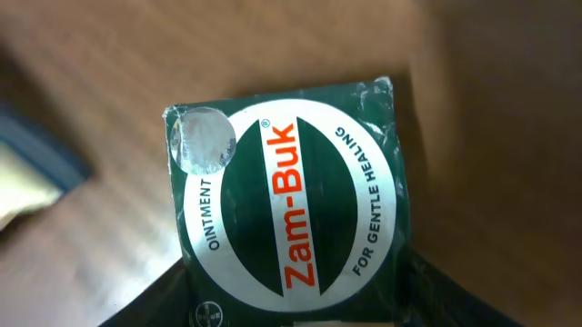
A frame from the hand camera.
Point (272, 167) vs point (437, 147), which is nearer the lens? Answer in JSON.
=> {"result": "point (272, 167)"}
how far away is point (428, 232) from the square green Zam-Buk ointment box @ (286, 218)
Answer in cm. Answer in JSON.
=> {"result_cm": 5.4}
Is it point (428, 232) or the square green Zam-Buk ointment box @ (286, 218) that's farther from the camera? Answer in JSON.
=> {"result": "point (428, 232)"}
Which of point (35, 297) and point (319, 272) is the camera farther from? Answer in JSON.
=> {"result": "point (35, 297)"}
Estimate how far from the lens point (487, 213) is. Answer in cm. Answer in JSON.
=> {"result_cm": 9.7}
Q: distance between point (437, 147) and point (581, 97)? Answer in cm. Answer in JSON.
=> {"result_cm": 4.7}
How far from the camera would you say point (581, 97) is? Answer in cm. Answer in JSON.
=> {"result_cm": 9.4}
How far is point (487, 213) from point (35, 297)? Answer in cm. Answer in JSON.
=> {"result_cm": 16.9}
